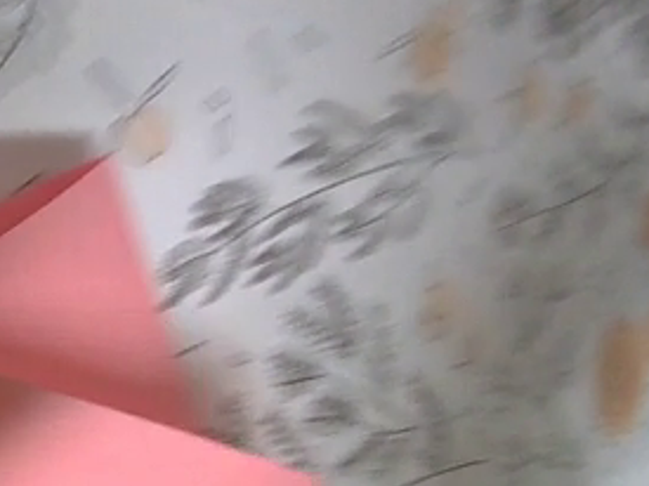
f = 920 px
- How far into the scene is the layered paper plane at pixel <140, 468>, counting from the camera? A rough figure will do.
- Estimated at 6 in.
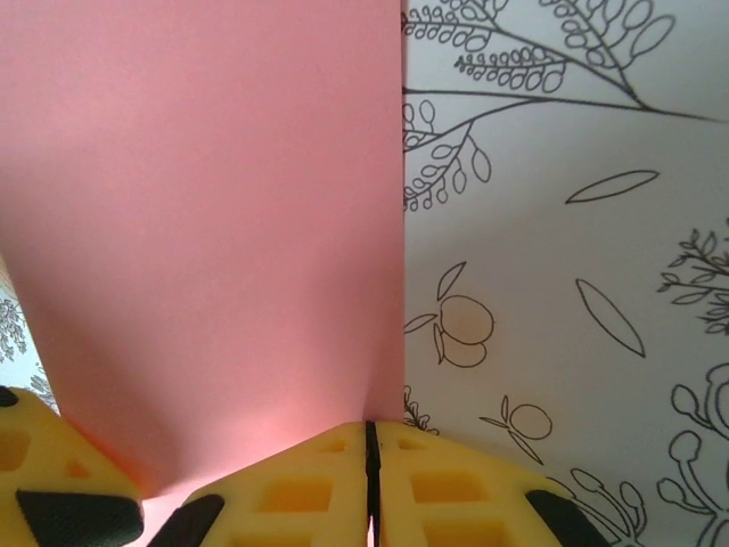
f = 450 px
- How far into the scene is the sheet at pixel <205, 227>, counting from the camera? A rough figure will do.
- Estimated at 4 in.
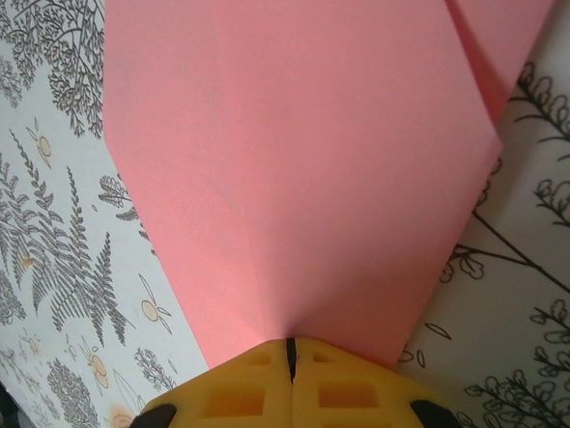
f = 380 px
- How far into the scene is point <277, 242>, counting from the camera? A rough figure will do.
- Estimated at 3 in.
